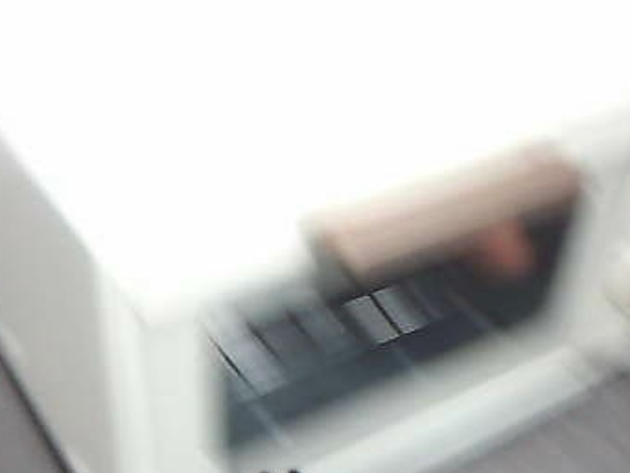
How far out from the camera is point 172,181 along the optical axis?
0.318m

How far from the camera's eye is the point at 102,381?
0.313 meters

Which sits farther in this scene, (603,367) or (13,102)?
(603,367)

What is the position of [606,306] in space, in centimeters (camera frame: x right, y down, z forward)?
(16.9, 4.1, 49.1)

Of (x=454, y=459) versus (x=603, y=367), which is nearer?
(x=454, y=459)

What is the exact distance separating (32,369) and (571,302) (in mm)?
293

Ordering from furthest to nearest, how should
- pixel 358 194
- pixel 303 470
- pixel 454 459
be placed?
pixel 454 459
pixel 303 470
pixel 358 194

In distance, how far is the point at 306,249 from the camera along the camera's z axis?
0.322 metres

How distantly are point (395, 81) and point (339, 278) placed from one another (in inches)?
5.43

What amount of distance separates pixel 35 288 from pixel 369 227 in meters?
0.151

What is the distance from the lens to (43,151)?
0.330 meters

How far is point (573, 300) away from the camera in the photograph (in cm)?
47.2

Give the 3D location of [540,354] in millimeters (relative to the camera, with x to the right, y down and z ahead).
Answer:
(128, 67, 479)

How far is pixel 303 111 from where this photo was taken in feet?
1.240

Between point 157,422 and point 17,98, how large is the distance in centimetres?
15.7

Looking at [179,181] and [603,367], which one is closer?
[179,181]

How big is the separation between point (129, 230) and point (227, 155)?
0.218ft

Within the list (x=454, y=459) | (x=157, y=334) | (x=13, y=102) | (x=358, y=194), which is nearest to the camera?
(x=157, y=334)

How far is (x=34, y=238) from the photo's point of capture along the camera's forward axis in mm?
341

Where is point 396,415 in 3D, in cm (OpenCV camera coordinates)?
(4.2, 9.2, 42.4)

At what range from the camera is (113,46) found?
42.8 cm

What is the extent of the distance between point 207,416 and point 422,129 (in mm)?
154

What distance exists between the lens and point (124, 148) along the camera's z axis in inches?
13.35
